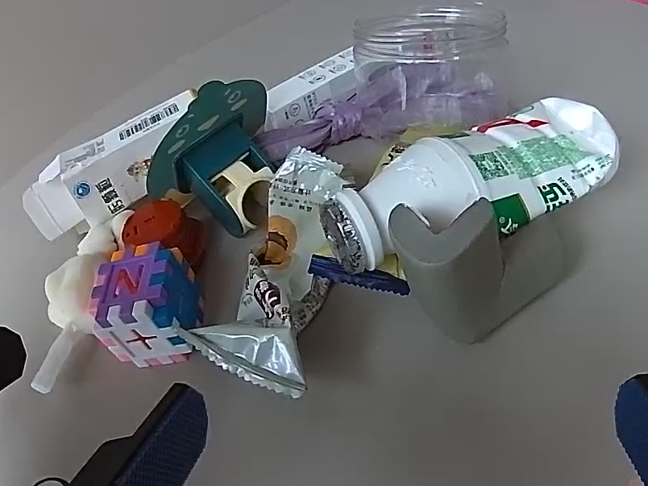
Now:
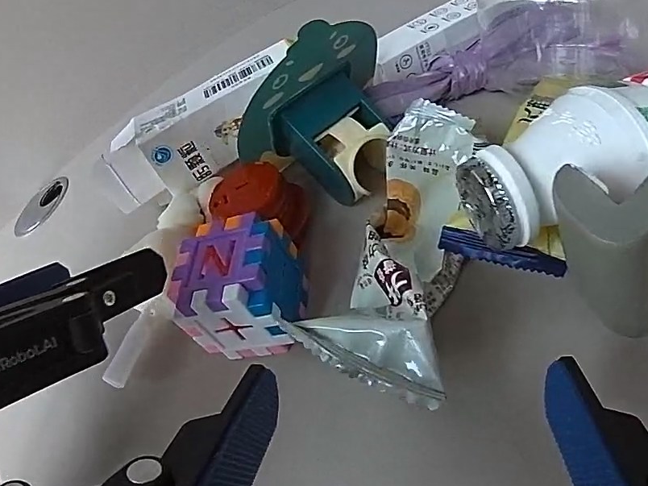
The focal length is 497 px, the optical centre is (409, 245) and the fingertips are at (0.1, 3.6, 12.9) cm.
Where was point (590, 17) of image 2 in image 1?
[453, 71]
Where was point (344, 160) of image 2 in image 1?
[234, 198]
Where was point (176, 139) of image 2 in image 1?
[94, 176]
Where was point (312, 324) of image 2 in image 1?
[202, 331]
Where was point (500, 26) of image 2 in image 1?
[377, 79]
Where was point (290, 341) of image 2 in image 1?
[188, 350]
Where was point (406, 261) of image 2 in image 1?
[281, 283]
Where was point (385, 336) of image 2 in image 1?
[259, 341]
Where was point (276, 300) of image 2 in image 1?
[176, 315]
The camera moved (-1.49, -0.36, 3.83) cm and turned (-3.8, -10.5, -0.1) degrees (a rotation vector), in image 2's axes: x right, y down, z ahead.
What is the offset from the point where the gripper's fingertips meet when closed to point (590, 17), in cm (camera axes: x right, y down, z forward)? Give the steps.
In image 1: (453, 71)
Lens distortion: too large to triangulate
Depth by eye ≈ 18.6 cm
Right of the camera ≈ 7.7 cm
Down from the camera ≈ -9.8 cm
From the fingertips = (right, down, depth) - fingertips = (7.7, -9.8, 18.6) - (0.1, 3.6, 12.9) = (7.6, -13.4, 5.7) cm
Between the fingers? no
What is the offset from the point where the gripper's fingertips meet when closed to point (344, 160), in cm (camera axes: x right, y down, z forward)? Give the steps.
In image 1: (234, 198)
Lens distortion: too large to triangulate
Depth by eye ≈ 20.1 cm
Right of the camera = (x - centre x) · depth / focal length = (344 - 409) · 20.1 / 497 = -2.6 cm
Down from the camera = (y - centre y) · depth / focal length = (160 - 245) · 20.1 / 497 = -3.4 cm
From the fingertips = (right, down, depth) - fingertips = (-2.6, -3.4, 20.1) - (0.1, 3.6, 12.9) = (-2.7, -7.0, 7.2) cm
Between the fingers? no
